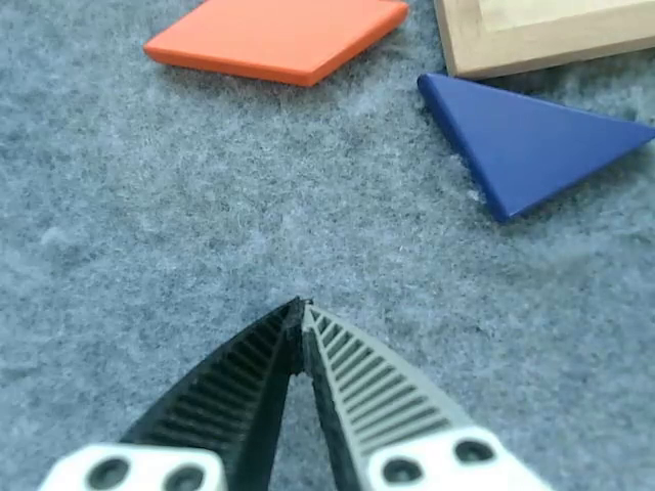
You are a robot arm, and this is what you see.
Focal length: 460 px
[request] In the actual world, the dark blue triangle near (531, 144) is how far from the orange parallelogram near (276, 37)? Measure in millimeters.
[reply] 73 mm.
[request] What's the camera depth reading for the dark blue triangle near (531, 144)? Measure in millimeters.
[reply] 120 mm.
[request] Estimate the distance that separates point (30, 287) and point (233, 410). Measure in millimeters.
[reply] 86 mm.
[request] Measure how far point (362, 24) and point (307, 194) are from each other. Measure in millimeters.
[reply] 48 mm.
